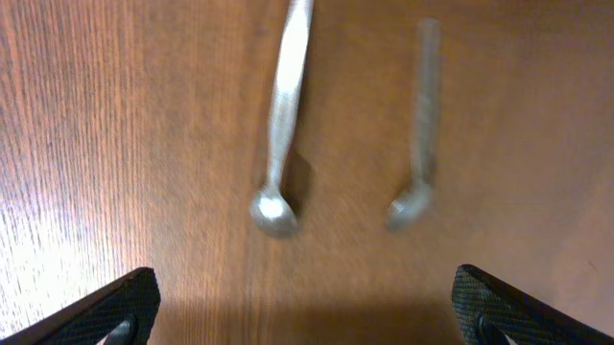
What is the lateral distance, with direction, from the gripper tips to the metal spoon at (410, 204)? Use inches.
The arm's lateral step to align the jaws with the metal spoon at (410, 204) is 2.5 inches right.
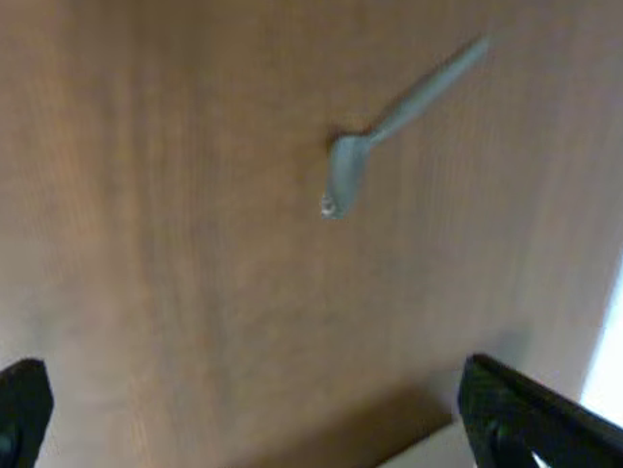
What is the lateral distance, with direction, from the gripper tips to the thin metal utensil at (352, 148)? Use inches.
The arm's lateral step to align the jaws with the thin metal utensil at (352, 148) is 1.7 inches right.
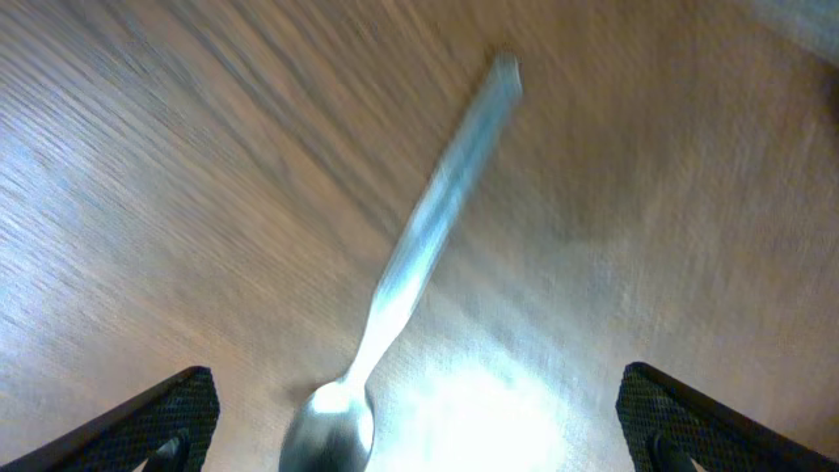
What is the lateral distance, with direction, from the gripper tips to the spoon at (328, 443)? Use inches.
The arm's lateral step to align the jaws with the spoon at (328, 443) is 1.1 inches left.
